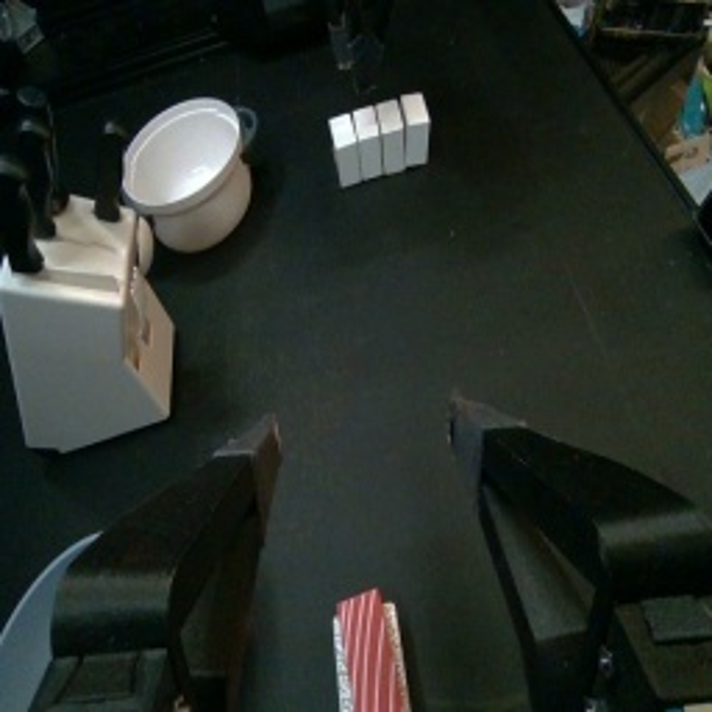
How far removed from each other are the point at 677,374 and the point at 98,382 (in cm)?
36.8

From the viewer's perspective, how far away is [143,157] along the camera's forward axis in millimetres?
370

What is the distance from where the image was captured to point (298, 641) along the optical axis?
24.7 cm

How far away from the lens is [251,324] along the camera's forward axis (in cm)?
34.1

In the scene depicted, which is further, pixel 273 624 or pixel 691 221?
pixel 691 221

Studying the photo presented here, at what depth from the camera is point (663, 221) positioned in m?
0.321

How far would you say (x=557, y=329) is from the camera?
299mm

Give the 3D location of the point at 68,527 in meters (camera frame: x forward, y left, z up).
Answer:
(0.296, 0.198, -0.086)

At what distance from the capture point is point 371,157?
0.371m

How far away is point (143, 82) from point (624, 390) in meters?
0.552

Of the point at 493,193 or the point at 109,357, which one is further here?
the point at 493,193

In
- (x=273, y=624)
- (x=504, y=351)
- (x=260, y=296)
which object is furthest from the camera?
(x=260, y=296)

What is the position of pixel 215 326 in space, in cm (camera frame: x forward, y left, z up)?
(34.5, 11.2, 1.9)

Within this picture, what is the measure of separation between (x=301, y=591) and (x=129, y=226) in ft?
0.644

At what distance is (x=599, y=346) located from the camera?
0.950 ft

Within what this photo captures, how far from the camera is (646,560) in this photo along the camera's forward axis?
7.2 cm

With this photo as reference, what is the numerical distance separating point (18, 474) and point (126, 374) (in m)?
0.126

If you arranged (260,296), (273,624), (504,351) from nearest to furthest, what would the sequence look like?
(273,624), (504,351), (260,296)

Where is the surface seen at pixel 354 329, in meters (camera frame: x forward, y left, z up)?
(0.325, 0.002, 0.017)

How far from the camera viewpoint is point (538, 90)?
0.399 metres

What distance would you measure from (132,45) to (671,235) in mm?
607

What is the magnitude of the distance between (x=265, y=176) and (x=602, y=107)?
0.304 meters

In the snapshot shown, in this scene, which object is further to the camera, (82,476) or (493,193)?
(493,193)
